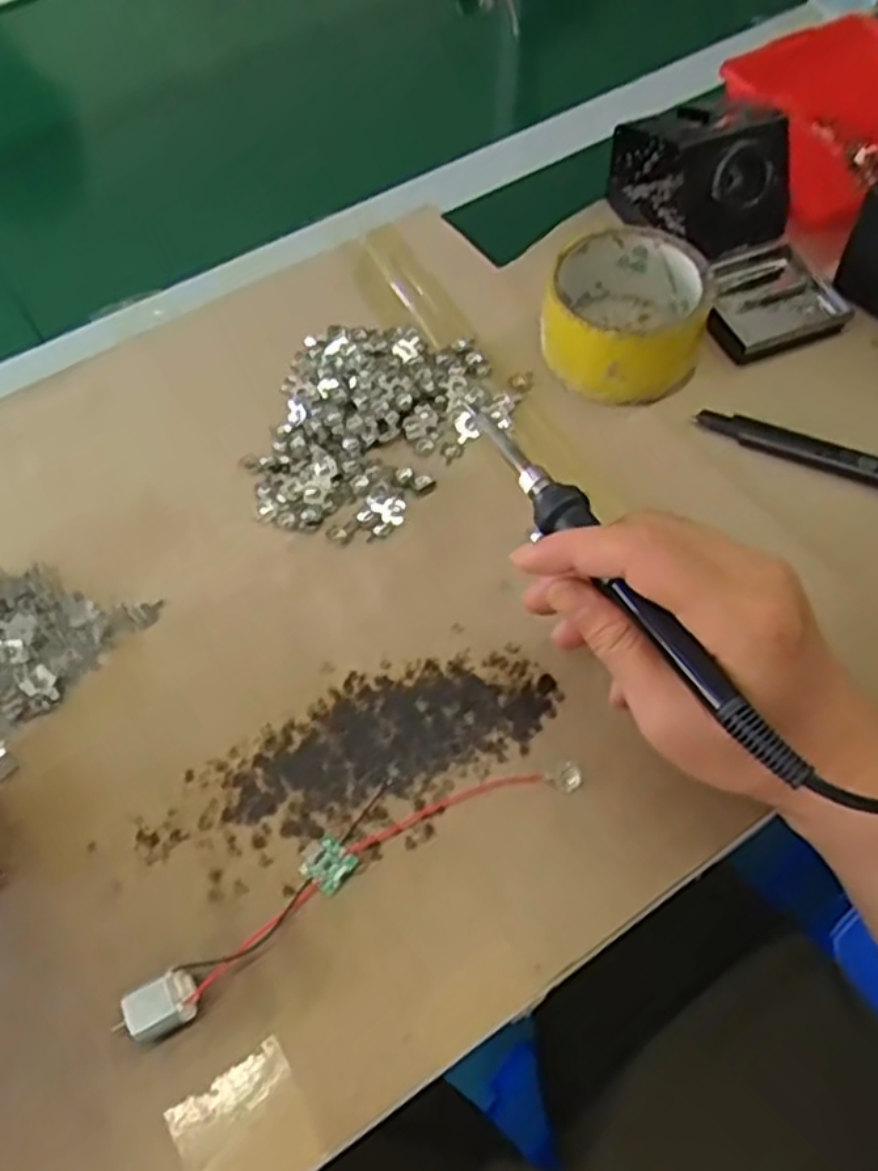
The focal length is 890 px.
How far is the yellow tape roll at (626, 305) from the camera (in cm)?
47.8
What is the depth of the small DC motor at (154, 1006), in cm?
32.7
